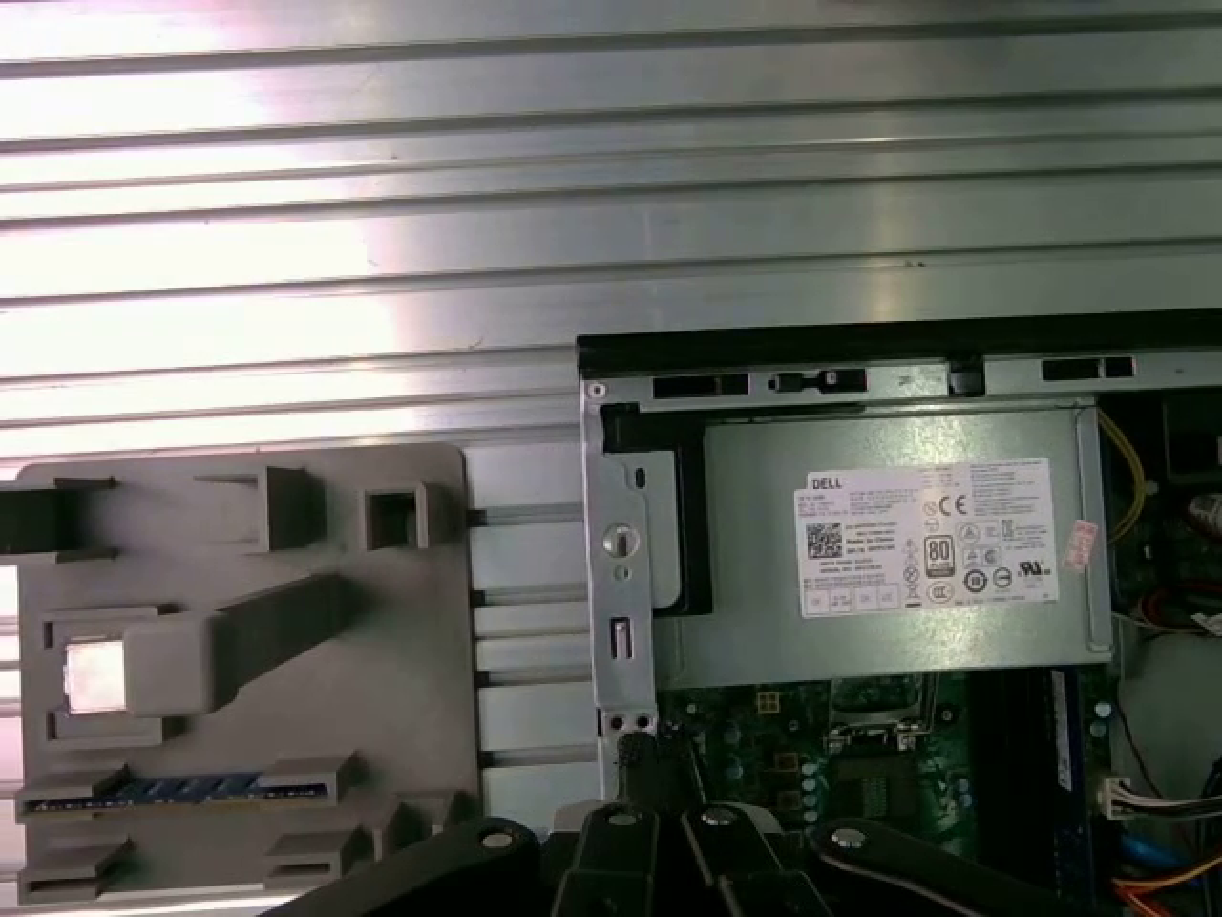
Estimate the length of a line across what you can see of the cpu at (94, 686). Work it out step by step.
Actual size ≈ 3.4 cm
Endpoints: (93, 641), (96, 714)
Apparent size = √((96 − 93)² + (714 − 641)²) = 73 px
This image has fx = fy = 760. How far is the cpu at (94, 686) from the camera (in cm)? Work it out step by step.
Depth = focal length × actual size / apparent size = 760 × 3.4 / 73 = 35.4 cm
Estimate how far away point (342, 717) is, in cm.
36.6
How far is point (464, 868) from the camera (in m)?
0.095
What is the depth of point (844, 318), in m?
0.384
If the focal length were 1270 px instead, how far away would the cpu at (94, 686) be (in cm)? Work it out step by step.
Depth = focal length × actual size / apparent size = 1270 × 3.4 / 73 = 59.2 cm
